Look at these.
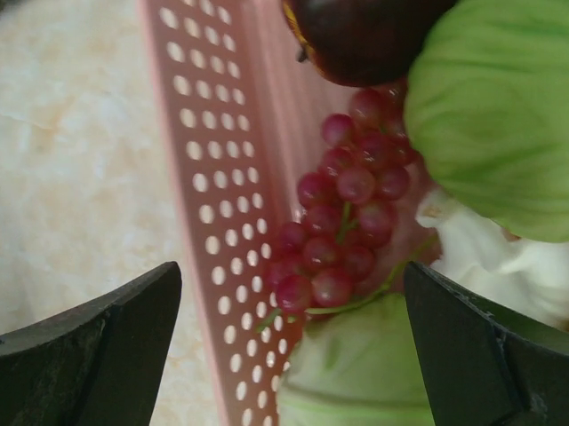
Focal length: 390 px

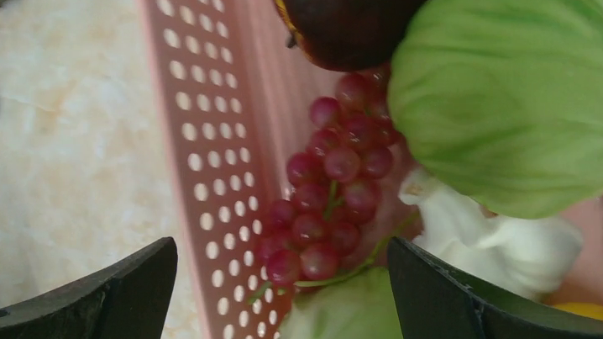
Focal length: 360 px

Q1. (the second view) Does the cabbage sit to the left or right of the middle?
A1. Right.

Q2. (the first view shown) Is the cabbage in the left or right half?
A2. Right.

